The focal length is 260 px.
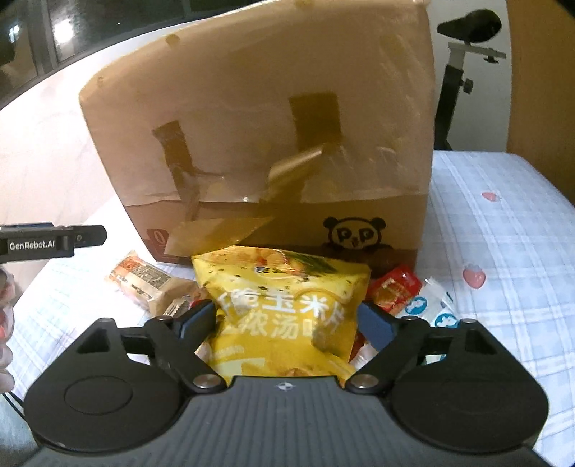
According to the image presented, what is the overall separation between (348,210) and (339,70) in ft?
0.33

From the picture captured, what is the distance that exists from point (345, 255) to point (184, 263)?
0.622ft

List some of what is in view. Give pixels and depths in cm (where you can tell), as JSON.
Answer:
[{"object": "tall cardboard box", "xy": [270, 126], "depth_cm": 16.2}, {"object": "white-and-blue packet", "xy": [431, 305]}, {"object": "yellow snack bag", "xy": [284, 309]}, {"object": "red packet", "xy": [395, 287], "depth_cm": 19.9}, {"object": "exercise bike", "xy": [461, 53], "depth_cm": 58.6}]

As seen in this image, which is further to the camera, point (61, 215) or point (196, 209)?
point (61, 215)

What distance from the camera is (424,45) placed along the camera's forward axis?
10.5cm

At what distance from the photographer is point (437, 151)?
423 millimetres

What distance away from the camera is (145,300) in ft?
0.81

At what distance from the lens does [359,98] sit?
136 millimetres

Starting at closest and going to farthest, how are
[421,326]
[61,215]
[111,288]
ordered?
[421,326], [111,288], [61,215]

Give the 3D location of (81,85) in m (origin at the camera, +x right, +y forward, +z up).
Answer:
(-0.847, 0.736, 0.636)

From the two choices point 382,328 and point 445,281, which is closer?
point 382,328

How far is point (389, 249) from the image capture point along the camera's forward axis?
20.7cm

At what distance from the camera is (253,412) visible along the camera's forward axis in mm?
49

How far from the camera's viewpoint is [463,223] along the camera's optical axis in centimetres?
26.1

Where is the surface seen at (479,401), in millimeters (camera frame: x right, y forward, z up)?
(46, 42, -39)

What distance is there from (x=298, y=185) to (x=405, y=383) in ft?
0.46

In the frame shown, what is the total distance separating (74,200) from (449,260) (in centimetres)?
128.7

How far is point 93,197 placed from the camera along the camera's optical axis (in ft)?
3.17
